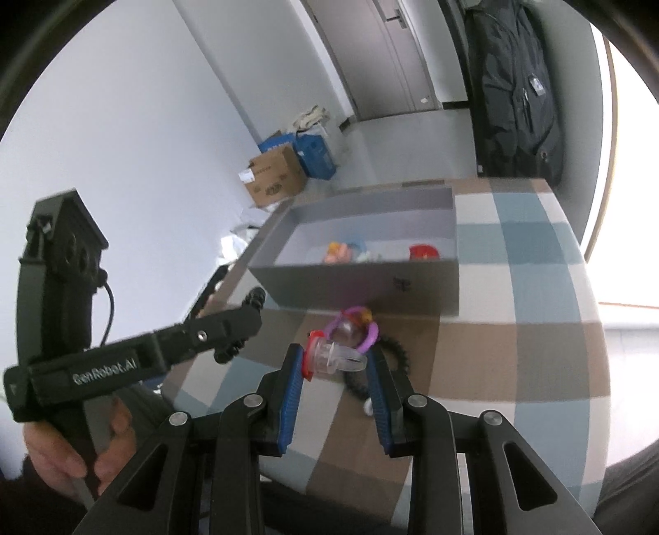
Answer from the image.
- Camera distance of pixel (428, 148)?
- 1.319 meters
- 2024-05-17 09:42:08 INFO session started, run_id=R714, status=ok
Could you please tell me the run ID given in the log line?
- The run ID is R714.
- Along the viewing direction, how far away is the grey box at (354, 284)?
- 0.194 meters
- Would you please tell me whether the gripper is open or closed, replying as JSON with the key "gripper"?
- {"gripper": "open"}
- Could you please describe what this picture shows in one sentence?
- A black gripper reaches over a table with a checked cloth, where a grey open box and a few small colourful items sit, with a door, a hanging dark bag and some cardboard and blue boxes in the background.
